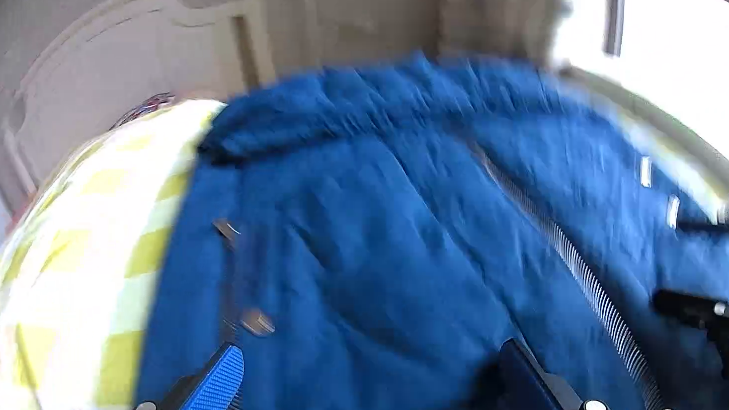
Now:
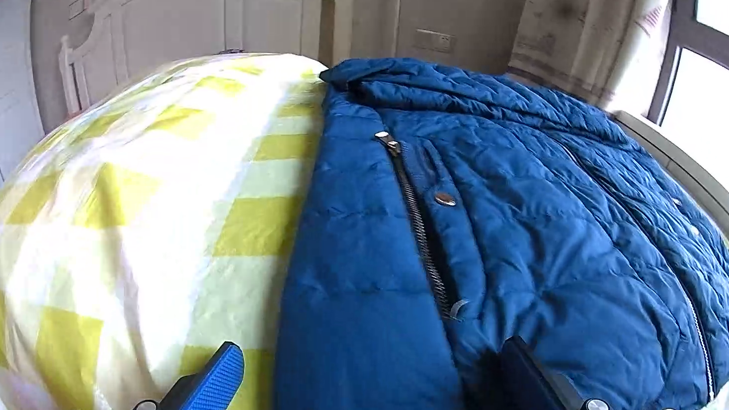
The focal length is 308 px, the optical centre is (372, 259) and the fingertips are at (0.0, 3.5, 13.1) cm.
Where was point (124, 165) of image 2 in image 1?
[30, 319]
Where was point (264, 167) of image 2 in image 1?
[133, 287]
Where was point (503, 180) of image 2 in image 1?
[339, 261]
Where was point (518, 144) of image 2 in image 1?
[392, 174]
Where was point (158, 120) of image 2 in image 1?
[49, 255]
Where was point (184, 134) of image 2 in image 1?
[67, 268]
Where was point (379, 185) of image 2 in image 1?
[201, 309]
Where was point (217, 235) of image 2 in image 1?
[98, 381]
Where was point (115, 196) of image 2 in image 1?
[27, 358]
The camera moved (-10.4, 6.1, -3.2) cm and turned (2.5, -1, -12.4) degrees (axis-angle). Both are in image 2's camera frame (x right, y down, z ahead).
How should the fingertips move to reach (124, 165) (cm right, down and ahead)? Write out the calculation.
Match in image 1: (30, 319)
Lens distortion: too large to triangulate
Estimated depth: about 16.4 cm
Right of the camera: about -18.3 cm
Down from the camera: about -7.0 cm
Offset = (right, down, depth) - fingertips = (-18.3, -7.0, 16.4) - (0.0, 3.5, 13.1) = (-18.3, -10.5, 3.3) cm
Between the fingers? no
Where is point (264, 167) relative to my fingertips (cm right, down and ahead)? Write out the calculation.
Match in image 1: (133, 287)
Lens distortion: too large to triangulate
Estimated depth: about 22.5 cm
Right of the camera: about -8.6 cm
Down from the camera: about -7.2 cm
Offset = (right, down, depth) - fingertips = (-8.6, -7.2, 22.5) - (0.0, 3.5, 13.1) = (-8.6, -10.7, 9.4) cm
Between the fingers? no
